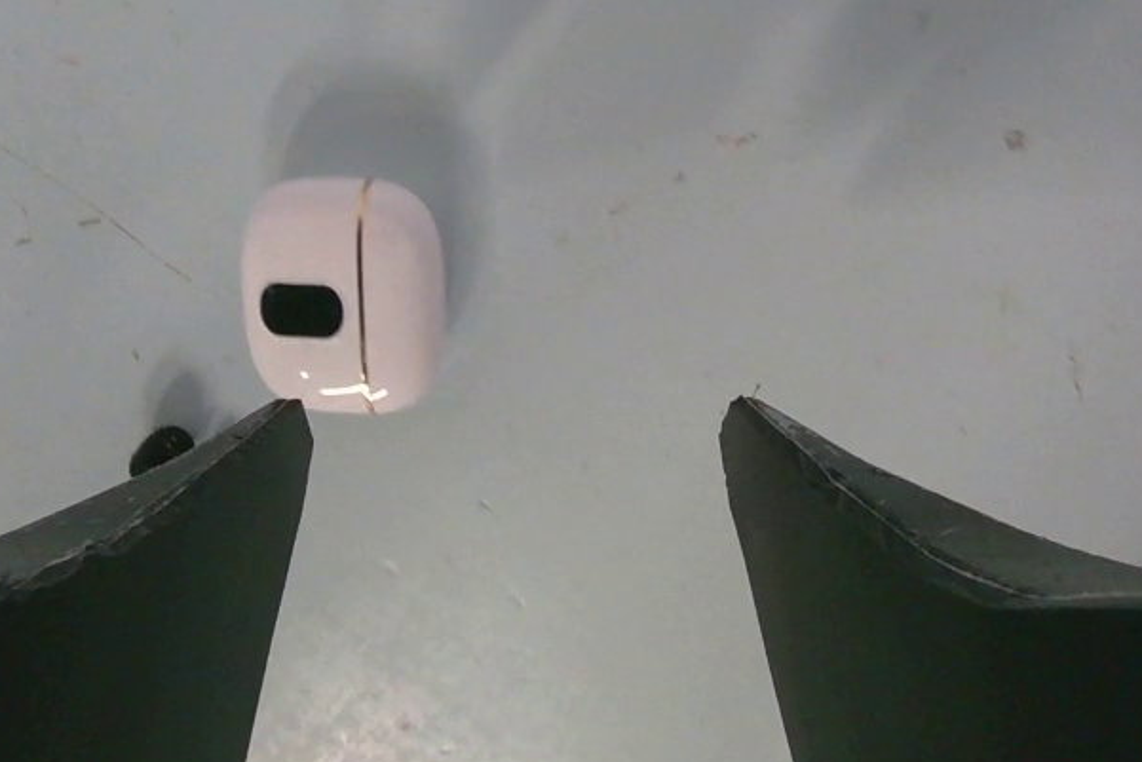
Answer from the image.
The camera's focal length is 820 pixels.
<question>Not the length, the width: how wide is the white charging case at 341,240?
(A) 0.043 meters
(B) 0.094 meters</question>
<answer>A</answer>
